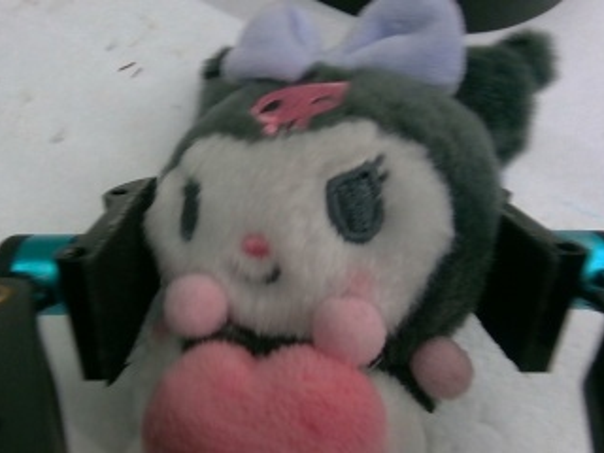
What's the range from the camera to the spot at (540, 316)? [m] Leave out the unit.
0.070

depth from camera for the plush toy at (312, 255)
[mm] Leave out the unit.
52

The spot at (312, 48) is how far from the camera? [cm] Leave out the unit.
8.4

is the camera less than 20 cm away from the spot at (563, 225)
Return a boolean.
true

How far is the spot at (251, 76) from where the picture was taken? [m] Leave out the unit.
0.081

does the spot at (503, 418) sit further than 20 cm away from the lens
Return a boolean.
false

